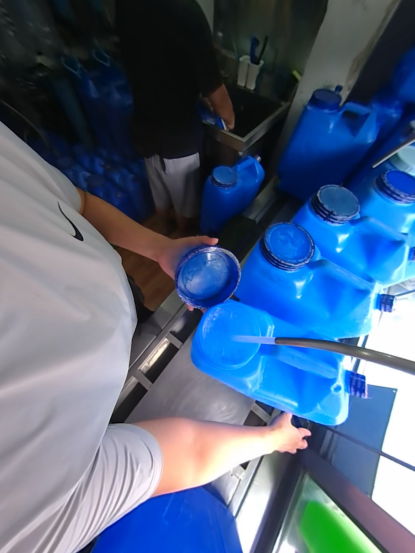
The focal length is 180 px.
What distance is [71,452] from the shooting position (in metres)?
0.168

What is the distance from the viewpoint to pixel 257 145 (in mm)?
1005

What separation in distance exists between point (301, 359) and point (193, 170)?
1.094 metres

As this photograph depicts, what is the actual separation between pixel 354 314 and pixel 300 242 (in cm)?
19.9

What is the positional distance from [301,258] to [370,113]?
82.6 centimetres

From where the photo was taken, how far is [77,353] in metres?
0.204

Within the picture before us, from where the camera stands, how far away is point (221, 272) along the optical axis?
35.5 cm

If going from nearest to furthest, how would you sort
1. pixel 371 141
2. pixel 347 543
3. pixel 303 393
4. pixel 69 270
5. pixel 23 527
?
pixel 23 527 → pixel 69 270 → pixel 303 393 → pixel 347 543 → pixel 371 141

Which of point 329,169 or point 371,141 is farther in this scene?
point 329,169

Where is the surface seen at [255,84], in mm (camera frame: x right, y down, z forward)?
(354, -1415, 1310)

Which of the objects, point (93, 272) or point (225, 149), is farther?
point (225, 149)

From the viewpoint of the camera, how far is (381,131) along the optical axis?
905mm

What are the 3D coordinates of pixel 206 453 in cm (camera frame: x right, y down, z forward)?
(-0.1, 30.0, 30.1)

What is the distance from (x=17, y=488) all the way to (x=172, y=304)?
2.083 feet

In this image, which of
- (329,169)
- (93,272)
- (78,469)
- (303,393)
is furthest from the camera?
(329,169)

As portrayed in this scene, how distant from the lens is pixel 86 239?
246 mm

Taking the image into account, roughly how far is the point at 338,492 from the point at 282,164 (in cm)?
129.1

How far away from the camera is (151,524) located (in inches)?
12.92

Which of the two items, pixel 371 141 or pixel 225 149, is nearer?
pixel 371 141

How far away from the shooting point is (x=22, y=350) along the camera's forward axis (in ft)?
0.543

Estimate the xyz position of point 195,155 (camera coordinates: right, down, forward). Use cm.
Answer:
(-6.5, -67.8, 100.0)

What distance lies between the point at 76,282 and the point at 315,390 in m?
0.419

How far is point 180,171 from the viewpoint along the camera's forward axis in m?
1.027
